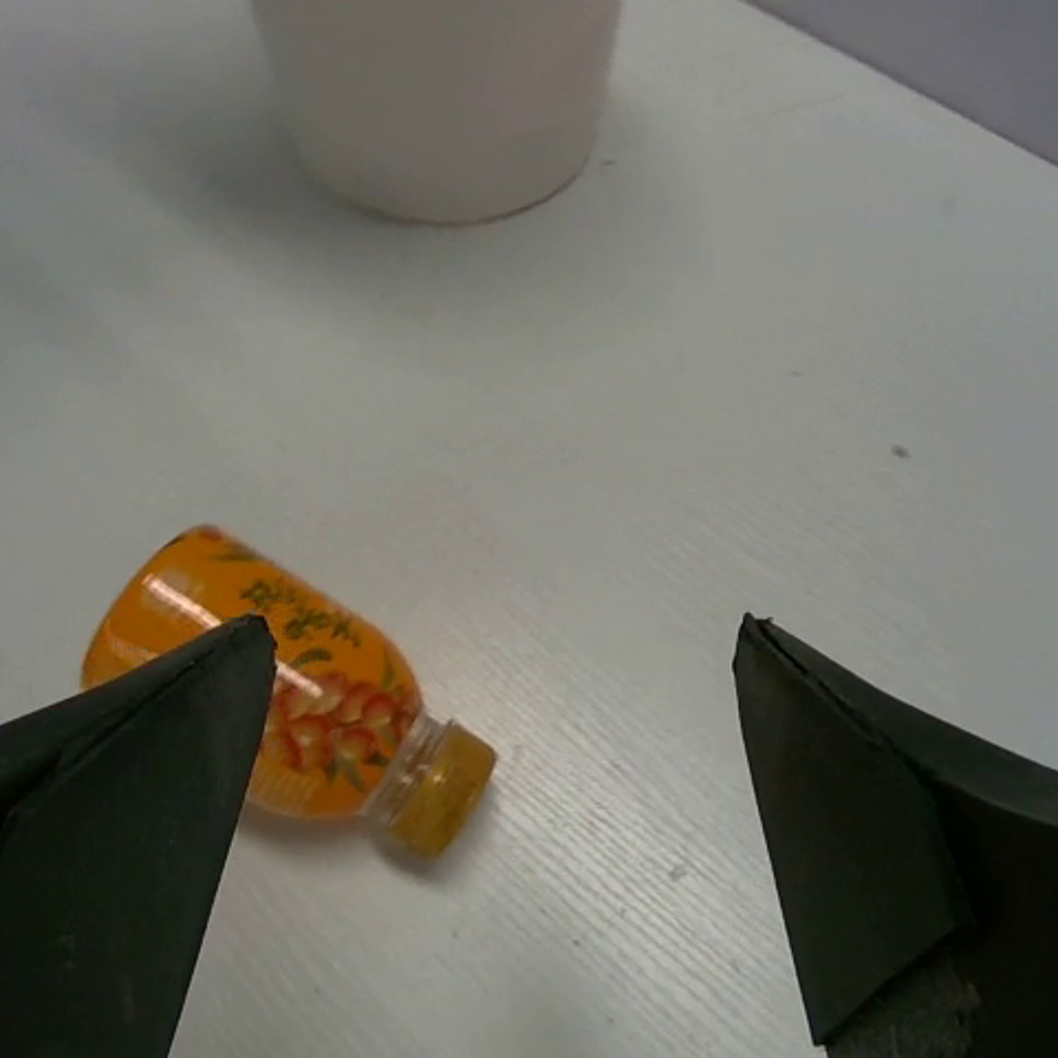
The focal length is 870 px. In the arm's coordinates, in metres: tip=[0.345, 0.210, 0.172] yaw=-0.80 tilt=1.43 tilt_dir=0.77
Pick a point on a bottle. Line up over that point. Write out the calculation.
Bottle: pixel (353, 748)
Going straight down, the gripper lands at: (497, 835)
Gap right in the picture ≈ -0.041 m
Gap up in the picture ≈ 0.012 m
Picture right, in the arm's axes = (cos(yaw), sin(yaw)) = (cos(-0.80), sin(-0.80)) = (0.697, -0.717)
Picture up, in the arm's axes = (-sin(yaw), cos(yaw)) = (0.717, 0.697)
Move = gap right × picture right + gap up × picture up = -0.041 × (0.697, -0.717) + 0.012 × (0.717, 0.697) = (-0.020, 0.038) m
Target = tip + move = (0.345, 0.210) + (-0.020, 0.038) = (0.325, 0.248) m
Distance to move = √((-0.020)² + 0.038²) = 0.043 m
Lined up to begin with (within 0.02 m)? 0.043 ≥ 0.02, so no
